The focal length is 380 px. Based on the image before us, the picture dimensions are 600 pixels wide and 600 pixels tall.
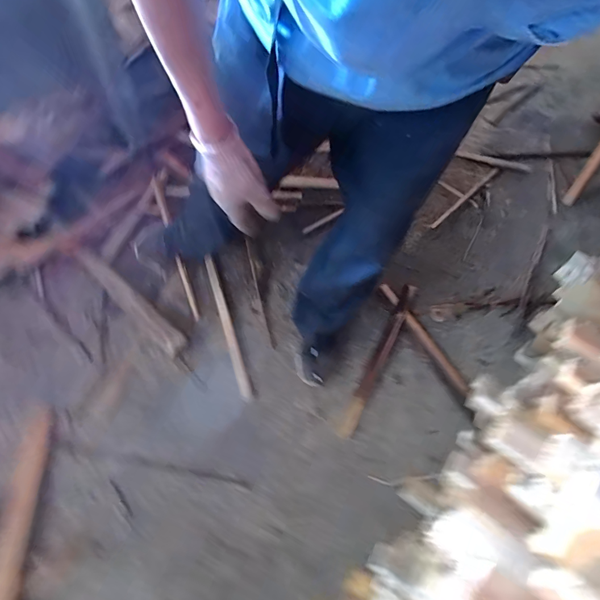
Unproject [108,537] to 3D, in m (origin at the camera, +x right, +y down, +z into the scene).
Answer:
(-0.411, 0.511, 0.817)

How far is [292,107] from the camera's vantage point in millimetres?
628

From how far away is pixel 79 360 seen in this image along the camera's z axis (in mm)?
1015

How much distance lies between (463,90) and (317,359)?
2.357 feet

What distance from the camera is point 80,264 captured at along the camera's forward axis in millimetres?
1126

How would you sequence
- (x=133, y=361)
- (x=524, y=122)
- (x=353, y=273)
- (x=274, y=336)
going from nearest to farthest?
1. (x=353, y=273)
2. (x=133, y=361)
3. (x=274, y=336)
4. (x=524, y=122)

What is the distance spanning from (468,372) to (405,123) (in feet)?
2.61

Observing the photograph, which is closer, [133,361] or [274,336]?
[133,361]

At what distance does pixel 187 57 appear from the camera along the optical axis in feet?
1.35

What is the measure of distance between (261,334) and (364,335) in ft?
0.99

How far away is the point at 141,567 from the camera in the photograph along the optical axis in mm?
788

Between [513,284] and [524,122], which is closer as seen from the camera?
[513,284]

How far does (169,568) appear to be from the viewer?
78.7 cm

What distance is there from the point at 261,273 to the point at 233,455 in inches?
21.63

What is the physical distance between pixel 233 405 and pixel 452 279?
0.78m

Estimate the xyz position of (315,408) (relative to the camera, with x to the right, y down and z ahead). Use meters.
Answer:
(0.042, 0.289, 1.016)

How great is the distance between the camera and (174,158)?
1.35m

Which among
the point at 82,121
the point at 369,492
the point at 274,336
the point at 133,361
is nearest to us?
the point at 369,492

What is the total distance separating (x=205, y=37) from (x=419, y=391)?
969 mm

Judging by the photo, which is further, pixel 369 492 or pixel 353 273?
pixel 369 492

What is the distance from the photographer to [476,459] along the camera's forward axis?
0.60m

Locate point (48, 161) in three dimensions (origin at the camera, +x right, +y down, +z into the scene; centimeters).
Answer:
(-80.0, -44.0, 121.1)

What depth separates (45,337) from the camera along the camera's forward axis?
3.364ft
